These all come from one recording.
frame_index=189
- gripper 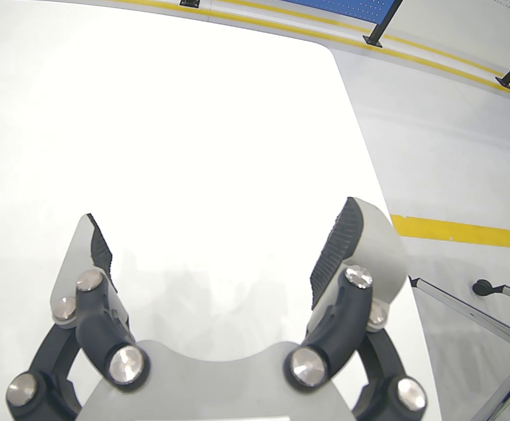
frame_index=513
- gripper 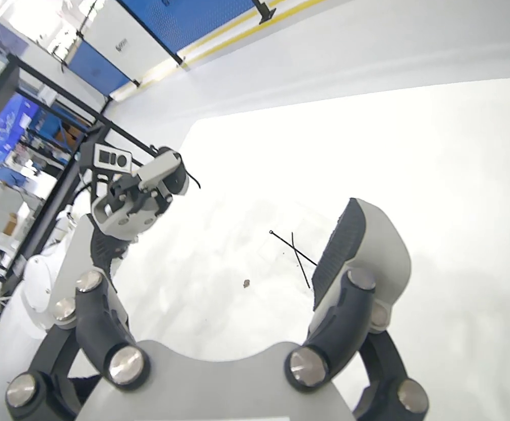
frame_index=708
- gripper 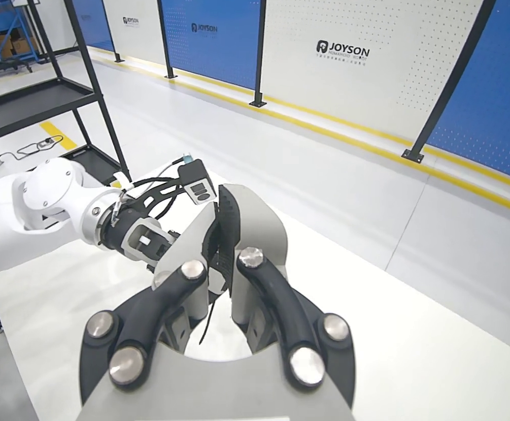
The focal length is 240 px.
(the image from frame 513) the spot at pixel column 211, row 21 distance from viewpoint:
186.6cm
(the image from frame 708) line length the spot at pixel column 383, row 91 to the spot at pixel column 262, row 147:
86.8cm
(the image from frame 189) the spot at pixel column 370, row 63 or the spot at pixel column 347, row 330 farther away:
The spot at pixel column 370, row 63
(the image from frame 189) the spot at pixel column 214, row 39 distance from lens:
35.0cm
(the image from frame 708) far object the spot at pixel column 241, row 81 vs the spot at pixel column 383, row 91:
The spot at pixel column 241, row 81
